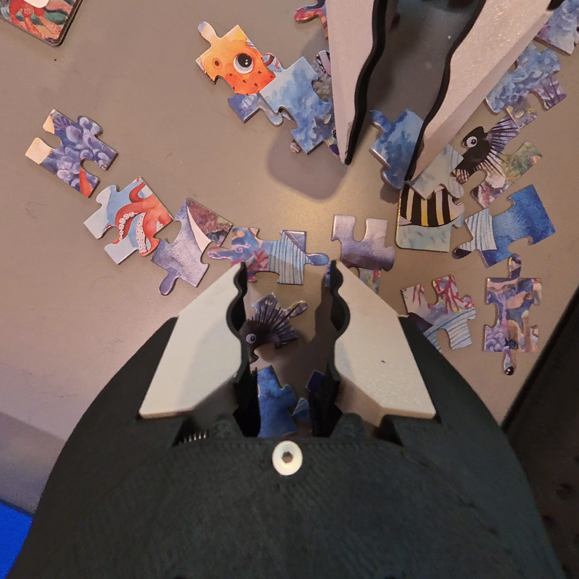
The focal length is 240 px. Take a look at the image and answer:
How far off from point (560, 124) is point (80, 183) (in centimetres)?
30.1

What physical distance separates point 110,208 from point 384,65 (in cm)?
19.2

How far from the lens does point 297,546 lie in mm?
39

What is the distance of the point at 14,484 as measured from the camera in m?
0.163

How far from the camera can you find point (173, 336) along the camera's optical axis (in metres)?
0.083

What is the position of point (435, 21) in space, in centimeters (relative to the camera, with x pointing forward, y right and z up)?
(14.8, 8.9, 16.3)

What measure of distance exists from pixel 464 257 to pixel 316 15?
175 millimetres

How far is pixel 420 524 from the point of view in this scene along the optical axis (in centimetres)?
4.1

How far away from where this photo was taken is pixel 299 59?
5.83 inches

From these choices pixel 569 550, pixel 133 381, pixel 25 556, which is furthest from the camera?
pixel 569 550

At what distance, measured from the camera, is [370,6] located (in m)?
0.092

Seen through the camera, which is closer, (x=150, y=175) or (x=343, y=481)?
(x=343, y=481)

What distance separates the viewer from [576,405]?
0.139 m

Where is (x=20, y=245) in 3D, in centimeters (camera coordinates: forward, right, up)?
(15.6, -17.3, 2.8)

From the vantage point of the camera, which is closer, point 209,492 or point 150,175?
point 209,492

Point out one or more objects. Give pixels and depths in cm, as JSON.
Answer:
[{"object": "grey table", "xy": [162, 131], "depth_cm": 15.2}]

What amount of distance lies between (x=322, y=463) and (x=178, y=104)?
0.648 ft

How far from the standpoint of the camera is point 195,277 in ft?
0.513
